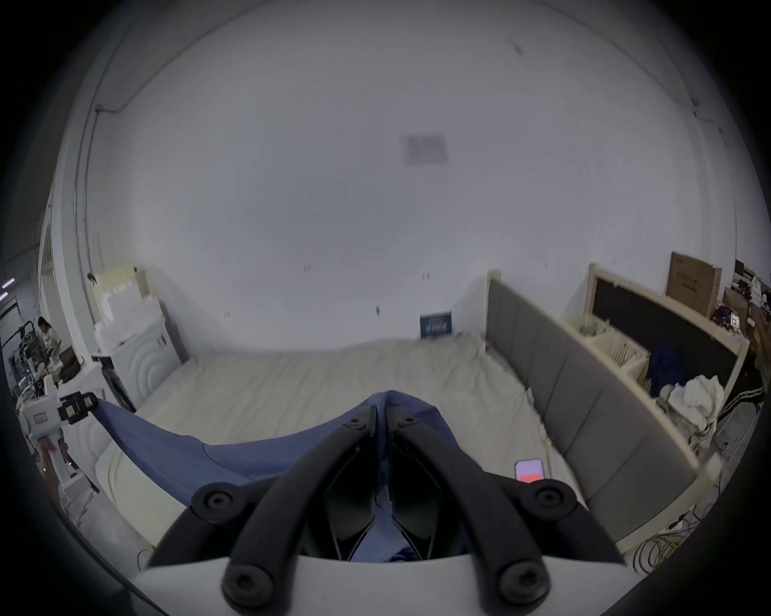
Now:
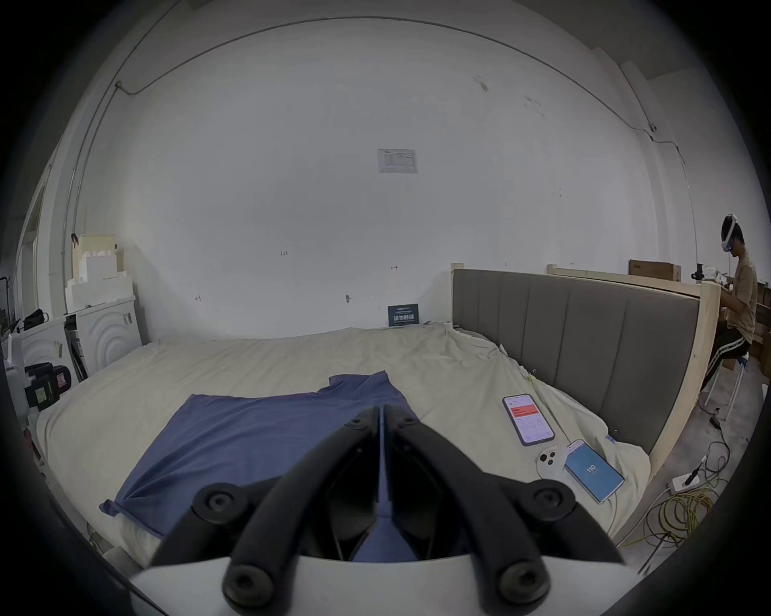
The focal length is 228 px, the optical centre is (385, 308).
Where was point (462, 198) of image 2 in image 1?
[501, 193]
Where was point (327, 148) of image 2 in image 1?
[339, 145]
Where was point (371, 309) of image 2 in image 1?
[402, 319]
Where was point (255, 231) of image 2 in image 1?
[274, 247]
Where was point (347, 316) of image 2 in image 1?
[379, 327]
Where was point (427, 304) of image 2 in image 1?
[461, 312]
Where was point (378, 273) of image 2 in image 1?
[408, 283]
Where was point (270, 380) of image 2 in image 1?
[307, 420]
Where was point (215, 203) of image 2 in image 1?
[226, 220]
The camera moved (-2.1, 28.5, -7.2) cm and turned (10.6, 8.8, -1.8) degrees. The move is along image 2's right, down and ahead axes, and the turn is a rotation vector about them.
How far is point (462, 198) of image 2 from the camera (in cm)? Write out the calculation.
In image 1: (501, 193)
Lens distortion: too large to triangulate
Estimated depth ≈ 122.0 cm
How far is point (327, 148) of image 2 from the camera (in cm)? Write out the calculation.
In image 1: (339, 145)
Lens distortion: too large to triangulate
Estimated depth ≈ 107.2 cm
